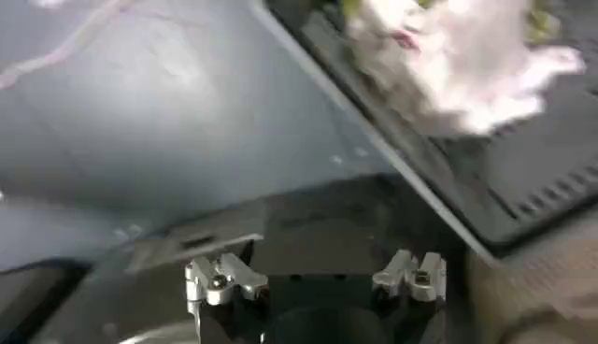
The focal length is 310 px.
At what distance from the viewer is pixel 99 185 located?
465 millimetres

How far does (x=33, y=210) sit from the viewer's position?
49.6 centimetres

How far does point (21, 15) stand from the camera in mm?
363

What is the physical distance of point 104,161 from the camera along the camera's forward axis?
445 millimetres

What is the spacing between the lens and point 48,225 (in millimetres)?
508
